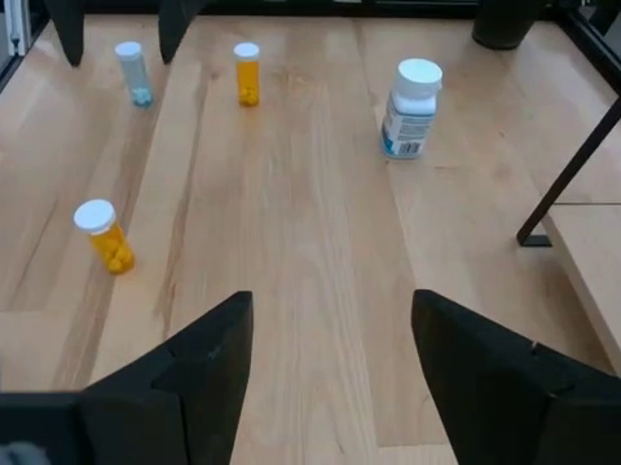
Q1. What is the depth value of point (528,132)? Roughly is fine.
A1. 46 cm

Q2. What distance is point (304,317) from the camera at? Roughly is fine.
A2. 31 cm

Q3. Estimate the distance from the camera to point (512,247). Roughly is fine.
A3. 36 cm

Q4. the depth at point (558,137)? Roughly is fine.
A4. 46 cm

Q5. What's the distance from my viewpoint to point (39,258)? Roughly is fine.
A5. 32 cm

Q6. What's the range from the camera to point (30,100)? Roughly is fine.
A6. 45 cm

Q7. Compute the depth of point (13,151) in camera coordinates. Roughly is fine.
A7. 40 cm

Q8. I want to know how far point (13,151) is from point (558,137). Roughly is fine.
A8. 56 cm

